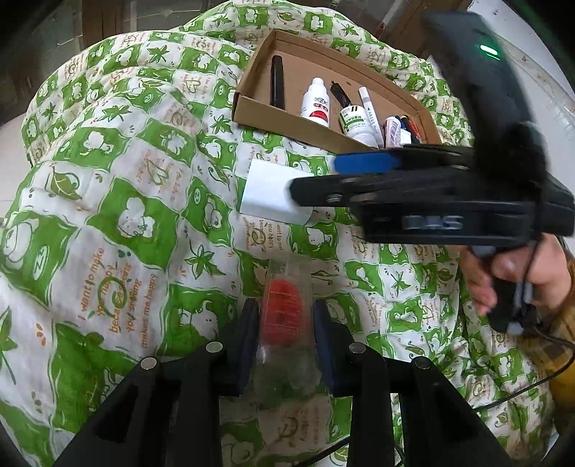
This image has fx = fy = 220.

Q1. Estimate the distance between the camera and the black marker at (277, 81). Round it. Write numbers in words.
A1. Twenty centimetres

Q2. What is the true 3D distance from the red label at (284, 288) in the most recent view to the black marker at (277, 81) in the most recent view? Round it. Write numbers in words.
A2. Twenty-three centimetres

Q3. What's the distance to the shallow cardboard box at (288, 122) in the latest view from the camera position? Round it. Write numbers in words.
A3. Eighteen centimetres

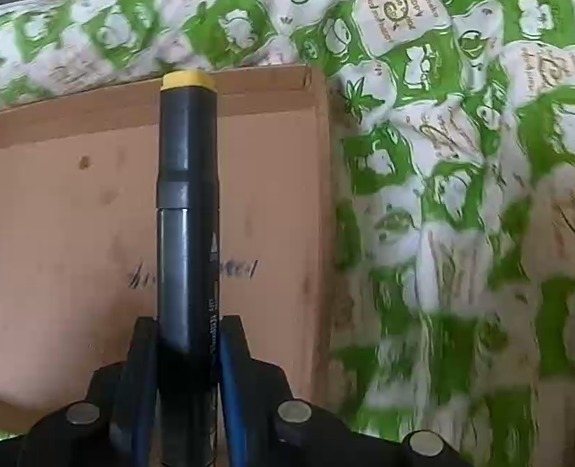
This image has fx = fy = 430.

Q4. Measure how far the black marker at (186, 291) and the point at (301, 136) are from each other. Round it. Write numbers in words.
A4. Sixteen centimetres

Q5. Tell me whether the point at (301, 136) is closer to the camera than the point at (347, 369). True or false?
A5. False

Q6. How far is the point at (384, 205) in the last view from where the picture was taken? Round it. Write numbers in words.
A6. Twenty-four centimetres

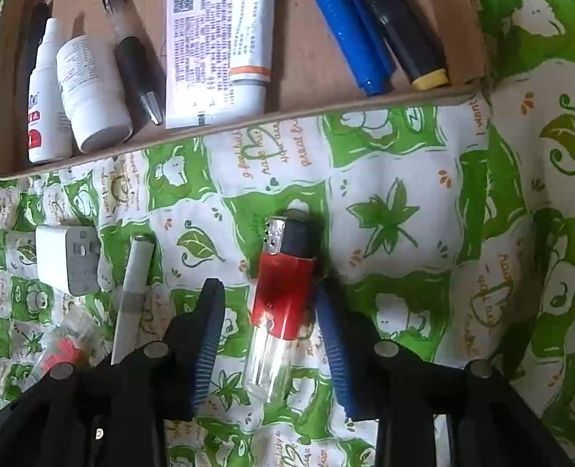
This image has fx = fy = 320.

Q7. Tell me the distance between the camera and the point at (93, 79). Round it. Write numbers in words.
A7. Twelve centimetres

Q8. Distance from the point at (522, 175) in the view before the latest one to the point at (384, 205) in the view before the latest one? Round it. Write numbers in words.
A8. Nine centimetres

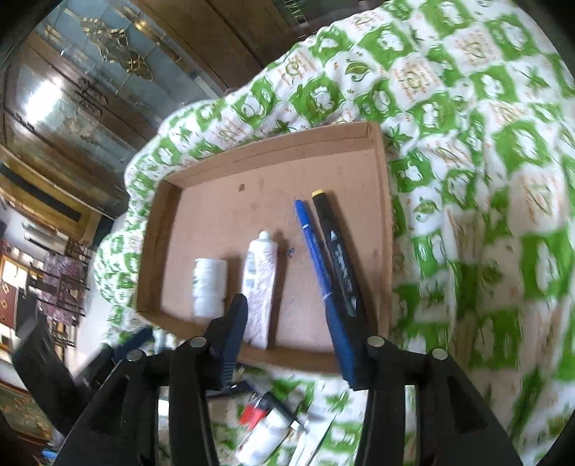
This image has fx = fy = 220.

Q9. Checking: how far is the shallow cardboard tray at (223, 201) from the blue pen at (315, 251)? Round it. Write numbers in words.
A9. Fourteen centimetres

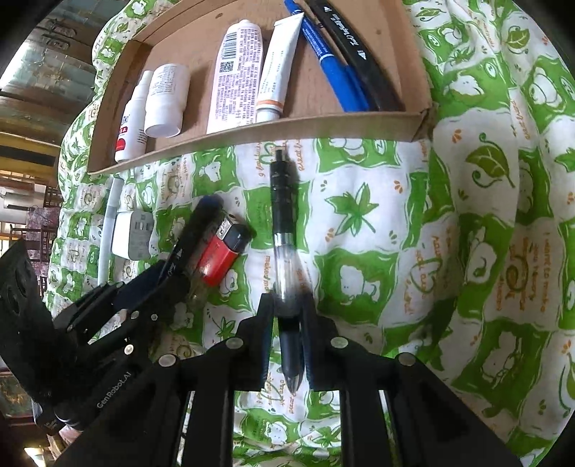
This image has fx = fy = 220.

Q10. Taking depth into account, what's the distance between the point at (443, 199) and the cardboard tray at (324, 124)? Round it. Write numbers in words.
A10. Six centimetres

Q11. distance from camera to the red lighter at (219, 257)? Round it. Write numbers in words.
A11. Thirteen centimetres

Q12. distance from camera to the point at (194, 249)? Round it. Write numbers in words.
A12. Fifteen centimetres

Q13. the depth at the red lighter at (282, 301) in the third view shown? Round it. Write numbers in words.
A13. Twelve centimetres

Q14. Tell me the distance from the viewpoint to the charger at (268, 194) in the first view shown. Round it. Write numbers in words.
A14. Seventeen centimetres

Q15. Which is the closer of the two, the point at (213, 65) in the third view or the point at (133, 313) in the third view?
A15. The point at (213, 65) in the third view

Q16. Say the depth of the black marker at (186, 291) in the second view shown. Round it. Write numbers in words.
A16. Eleven centimetres

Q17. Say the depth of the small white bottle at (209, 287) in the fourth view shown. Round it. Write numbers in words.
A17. Twenty centimetres

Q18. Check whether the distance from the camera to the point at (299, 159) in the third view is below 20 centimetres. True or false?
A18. True

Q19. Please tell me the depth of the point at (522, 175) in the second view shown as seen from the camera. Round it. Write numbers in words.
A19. Sixteen centimetres

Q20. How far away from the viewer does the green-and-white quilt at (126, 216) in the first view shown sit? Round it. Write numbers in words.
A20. Eight centimetres

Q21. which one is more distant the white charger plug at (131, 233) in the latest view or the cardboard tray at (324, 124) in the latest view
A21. The white charger plug

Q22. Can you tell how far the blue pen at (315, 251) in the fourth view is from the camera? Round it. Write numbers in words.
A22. Eighteen centimetres

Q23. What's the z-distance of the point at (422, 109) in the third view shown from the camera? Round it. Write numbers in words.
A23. Ten centimetres

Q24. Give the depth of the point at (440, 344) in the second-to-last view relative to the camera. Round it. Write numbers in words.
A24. Ten centimetres

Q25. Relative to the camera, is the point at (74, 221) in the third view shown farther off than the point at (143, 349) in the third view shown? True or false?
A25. True

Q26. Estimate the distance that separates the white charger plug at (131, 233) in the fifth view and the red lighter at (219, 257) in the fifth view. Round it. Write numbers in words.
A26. Eleven centimetres

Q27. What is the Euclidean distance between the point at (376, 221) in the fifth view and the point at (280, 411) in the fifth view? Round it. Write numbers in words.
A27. Thirteen centimetres

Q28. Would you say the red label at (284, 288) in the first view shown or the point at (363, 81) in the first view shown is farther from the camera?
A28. The point at (363, 81) in the first view shown

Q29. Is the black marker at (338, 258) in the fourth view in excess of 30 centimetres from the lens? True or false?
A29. False

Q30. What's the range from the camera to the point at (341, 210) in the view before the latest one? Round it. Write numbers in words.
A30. Nineteen centimetres

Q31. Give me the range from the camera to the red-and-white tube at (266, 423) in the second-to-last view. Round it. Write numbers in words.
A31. Fifteen centimetres

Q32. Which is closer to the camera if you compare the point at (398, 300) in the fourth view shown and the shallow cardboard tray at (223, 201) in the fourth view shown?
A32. The point at (398, 300) in the fourth view shown

